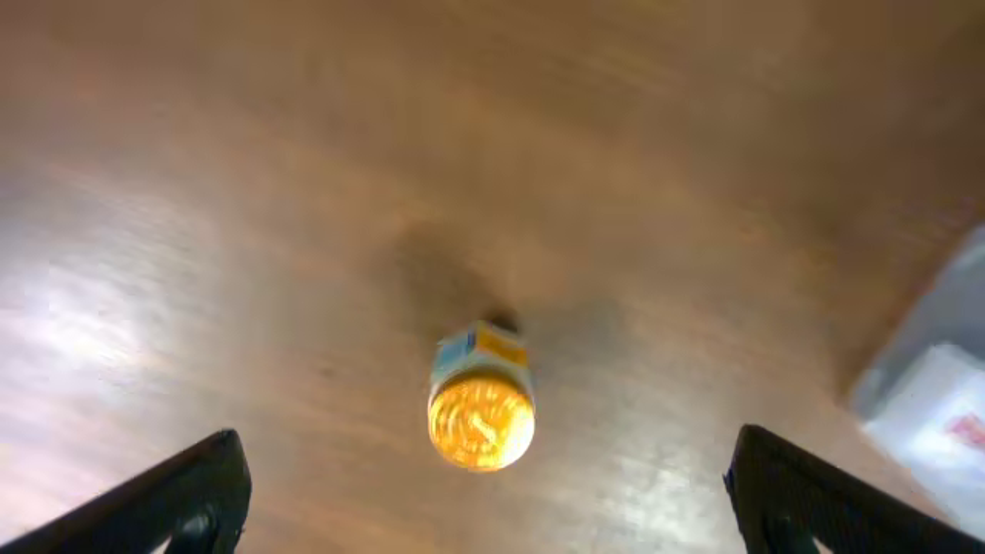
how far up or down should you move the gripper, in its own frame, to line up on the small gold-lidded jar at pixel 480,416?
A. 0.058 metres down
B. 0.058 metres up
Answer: A
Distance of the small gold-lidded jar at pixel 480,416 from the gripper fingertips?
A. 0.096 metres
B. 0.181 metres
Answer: A
